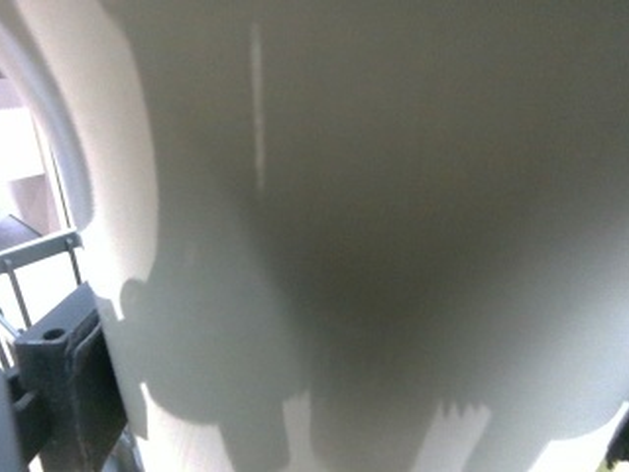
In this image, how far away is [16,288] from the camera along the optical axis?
0.197 meters

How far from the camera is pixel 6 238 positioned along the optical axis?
1713 millimetres

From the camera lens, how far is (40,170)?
55.59 inches

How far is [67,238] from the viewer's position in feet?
0.690

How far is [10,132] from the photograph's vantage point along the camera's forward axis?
4.279 ft

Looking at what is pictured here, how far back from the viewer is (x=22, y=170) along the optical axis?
136.9 centimetres

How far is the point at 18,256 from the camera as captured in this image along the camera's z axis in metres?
0.194
